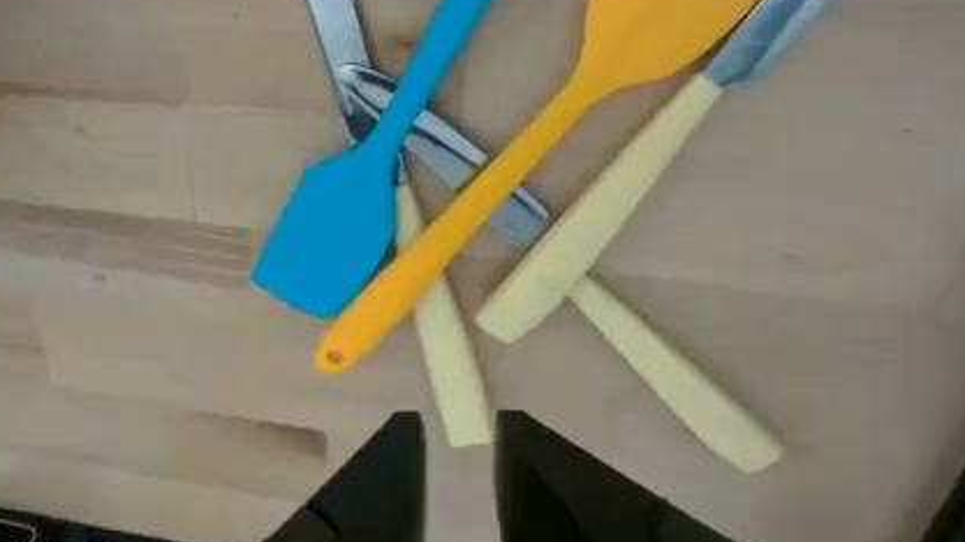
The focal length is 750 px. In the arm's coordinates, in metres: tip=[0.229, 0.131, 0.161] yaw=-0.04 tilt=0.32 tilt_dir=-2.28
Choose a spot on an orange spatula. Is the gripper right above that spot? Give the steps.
Orange spatula: pixel (600, 63)
Where the gripper would land: (520, 80)
Gap right in the image ≈ 0.025 m
Gap up in the image ≈ 0.009 m
Image right, in the arm's axes = (cos(yaw), sin(yaw)) = (cos(-0.04), sin(-0.04)) = (0.999, -0.040)
Image up, in the arm's axes = (-sin(yaw), cos(yaw)) = (0.040, 0.999)
Move = gap right × image right + gap up × image up = 0.025 × (0.999, -0.040) + 0.009 × (0.040, 0.999) = (0.025, 0.008) m
New position = tip + move = (0.229, 0.131) + (0.025, 0.008) = (0.254, 0.139) m
Length of the move = √(0.025² + 0.008²) = 0.026 m
Lined up (within 0.02 m)? 0.026 ≥ 0.02, so no
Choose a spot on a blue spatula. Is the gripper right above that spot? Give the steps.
Blue spatula: pixel (403, 112)
Where the gripper would land: (520, 80)
Gap right in the image ≈ -0.036 m
Gap up in the image ≈ -0.009 m
Image right, in the arm's axes = (cos(yaw), sin(yaw)) = (cos(-0.04), sin(-0.04)) = (0.999, -0.040)
Image up, in the arm's axes = (-sin(yaw), cos(yaw)) = (0.040, 0.999)
Move = gap right × image right + gap up × image up = -0.036 × (0.999, -0.040) + (-0.009) × (0.040, 0.999) = (-0.036, -0.008) m
New position = tip + move = (0.229, 0.131) + (-0.036, -0.008) = (0.193, 0.123) m
Length of the move = √((-0.036)² + (-0.008)²) = 0.037 m
Lined up (within 0.02 m)? 0.037 ≥ 0.02, so no
